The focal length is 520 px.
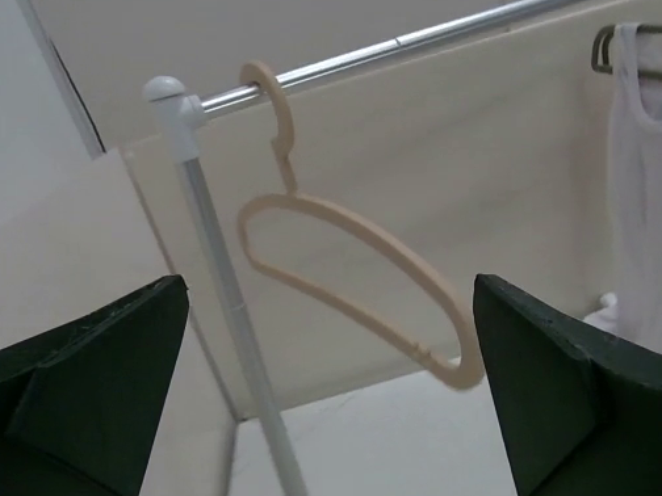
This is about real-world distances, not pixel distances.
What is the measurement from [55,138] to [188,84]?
0.727 feet

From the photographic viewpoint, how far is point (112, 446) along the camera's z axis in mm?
106

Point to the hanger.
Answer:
[283, 154]

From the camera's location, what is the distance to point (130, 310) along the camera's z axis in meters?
0.115

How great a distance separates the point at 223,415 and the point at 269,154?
1.605ft

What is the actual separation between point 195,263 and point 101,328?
0.785 metres

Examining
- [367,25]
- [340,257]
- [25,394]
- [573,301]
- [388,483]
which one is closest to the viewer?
[25,394]

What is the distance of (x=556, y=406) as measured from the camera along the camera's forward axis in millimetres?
90

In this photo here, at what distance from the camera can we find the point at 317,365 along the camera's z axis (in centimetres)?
97.6

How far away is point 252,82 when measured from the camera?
39.0 cm

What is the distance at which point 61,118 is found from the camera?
0.733 m

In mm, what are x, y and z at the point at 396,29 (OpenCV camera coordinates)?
(106, -357, 823)

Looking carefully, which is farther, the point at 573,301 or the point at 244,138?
the point at 573,301

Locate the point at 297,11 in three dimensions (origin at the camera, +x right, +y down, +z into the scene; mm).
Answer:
(-53, -374, 798)

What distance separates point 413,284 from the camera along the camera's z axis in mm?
929

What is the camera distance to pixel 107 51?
31.27 inches

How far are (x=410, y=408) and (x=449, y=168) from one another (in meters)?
0.413

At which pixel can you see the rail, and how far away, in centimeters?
[448,28], 44.5 centimeters

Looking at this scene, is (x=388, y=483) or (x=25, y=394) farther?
(x=388, y=483)
